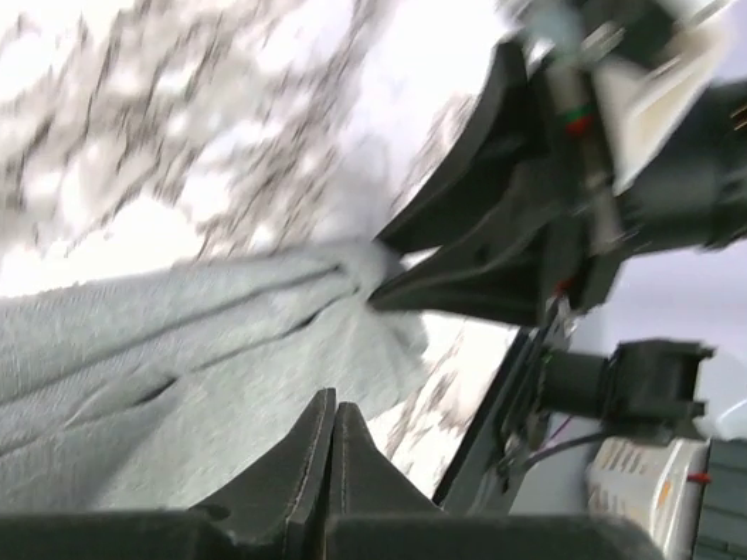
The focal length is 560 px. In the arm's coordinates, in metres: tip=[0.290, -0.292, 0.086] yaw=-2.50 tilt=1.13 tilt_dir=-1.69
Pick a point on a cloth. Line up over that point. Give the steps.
Cloth: pixel (126, 393)
Where the gripper would land: (175, 381)
Offset right in the image ≈ -0.018 m
Offset up in the image ≈ 0.000 m
Image right, in the arm's axes = (cos(yaw), sin(yaw)) = (cos(-2.50), sin(-2.50)) = (-0.801, -0.598)
Image up, in the arm's axes = (-sin(yaw), cos(yaw)) = (0.598, -0.801)
Move = offset right × image right + offset up × image up = -0.018 × (-0.801, -0.598) + 0.000 × (0.598, -0.801) = (0.014, 0.011) m
New position = tip + move = (0.290, -0.292) + (0.014, 0.011) = (0.304, -0.281) m
Length of the move = √(0.014² + 0.011²) = 0.018 m
Lined up before the move (within 0.02 m)? 0.018 < 0.02, so yes
